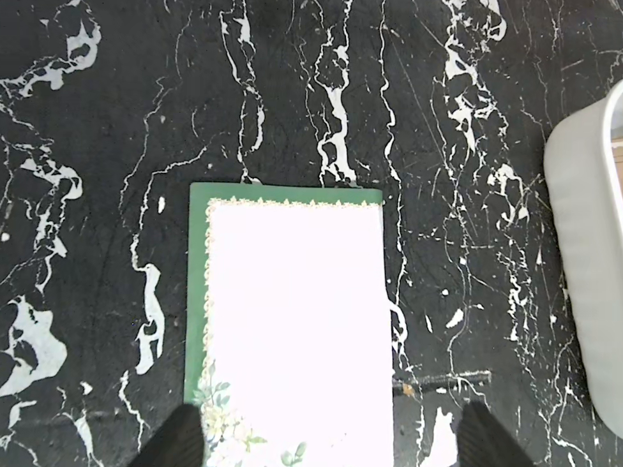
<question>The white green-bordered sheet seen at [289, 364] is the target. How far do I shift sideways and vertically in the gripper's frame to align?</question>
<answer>left: 24 mm; down: 104 mm</answer>
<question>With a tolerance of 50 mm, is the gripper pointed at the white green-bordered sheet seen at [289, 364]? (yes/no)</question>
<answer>no</answer>
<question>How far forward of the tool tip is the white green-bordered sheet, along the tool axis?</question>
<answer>109 mm</answer>
